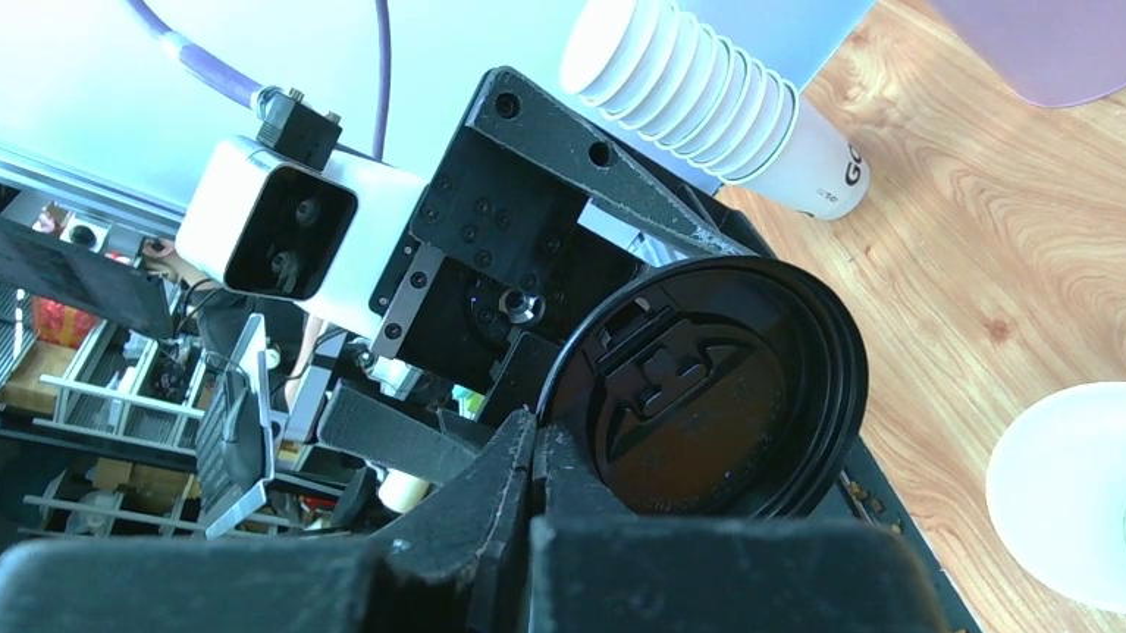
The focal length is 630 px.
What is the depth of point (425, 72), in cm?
64.1
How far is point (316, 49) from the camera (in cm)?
60.2
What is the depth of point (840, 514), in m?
0.455
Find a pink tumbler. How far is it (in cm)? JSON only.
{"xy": [1069, 50], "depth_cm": 36.8}
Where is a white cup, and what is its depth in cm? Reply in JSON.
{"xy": [1090, 463], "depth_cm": 29.0}
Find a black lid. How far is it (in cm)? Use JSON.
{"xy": [705, 388], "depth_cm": 16.4}
